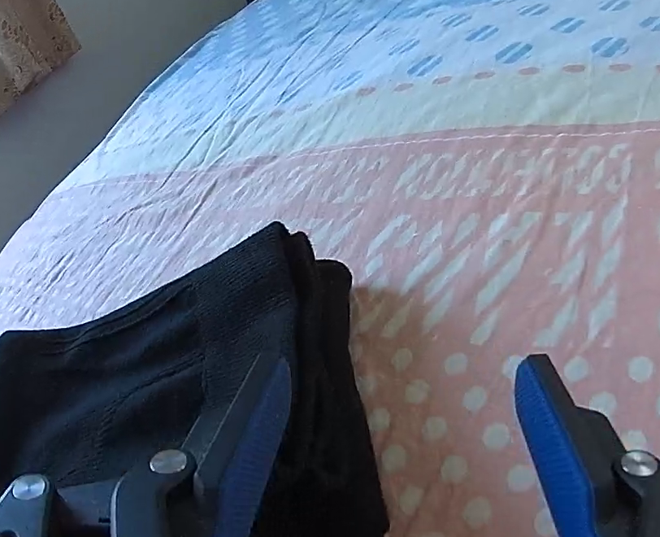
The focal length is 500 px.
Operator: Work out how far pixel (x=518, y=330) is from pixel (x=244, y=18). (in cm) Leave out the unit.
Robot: 91.3
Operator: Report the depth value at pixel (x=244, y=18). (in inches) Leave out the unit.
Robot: 35.3
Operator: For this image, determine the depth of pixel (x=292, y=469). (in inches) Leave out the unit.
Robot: 6.1
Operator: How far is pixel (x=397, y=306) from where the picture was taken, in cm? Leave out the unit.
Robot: 22.9
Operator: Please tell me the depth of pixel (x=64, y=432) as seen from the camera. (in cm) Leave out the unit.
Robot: 22.6
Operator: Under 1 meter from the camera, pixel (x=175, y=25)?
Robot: No.
